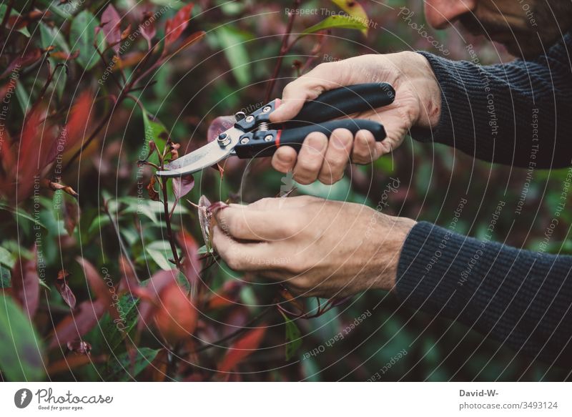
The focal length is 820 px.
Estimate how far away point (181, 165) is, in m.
0.627
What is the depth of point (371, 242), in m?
0.679
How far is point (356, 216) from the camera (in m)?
0.667
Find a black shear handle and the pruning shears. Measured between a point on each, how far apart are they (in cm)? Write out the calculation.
Black shear handle: at (299, 136), depth ≈ 63.9 cm
Pruning shears: at (289, 131), depth ≈ 64.2 cm
Offset across the image ≈ 0.8 cm
Depth offset = 64.2 − 63.9 = 0.3 cm
Straight-line distance = √(offset across the image² + depth offset²) = √(0.8² + 0.3²) = 0.9 cm
